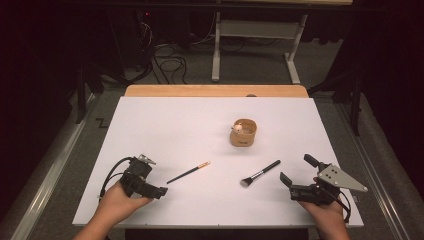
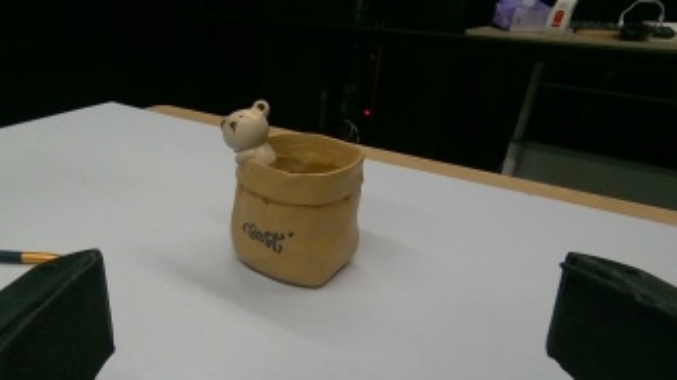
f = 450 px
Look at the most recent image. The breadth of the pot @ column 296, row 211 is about 7 cm.
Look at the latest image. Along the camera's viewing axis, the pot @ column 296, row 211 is 26 cm out.
